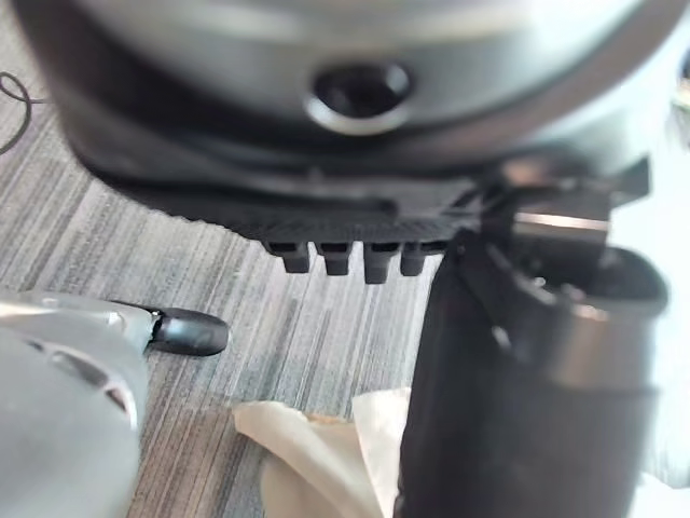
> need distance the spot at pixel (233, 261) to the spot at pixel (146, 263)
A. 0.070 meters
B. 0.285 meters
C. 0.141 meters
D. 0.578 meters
C
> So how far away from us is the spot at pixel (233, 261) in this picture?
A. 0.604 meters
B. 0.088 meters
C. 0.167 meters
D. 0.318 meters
A
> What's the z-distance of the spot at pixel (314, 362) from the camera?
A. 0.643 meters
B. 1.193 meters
A
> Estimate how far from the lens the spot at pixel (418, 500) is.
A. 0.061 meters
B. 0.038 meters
A
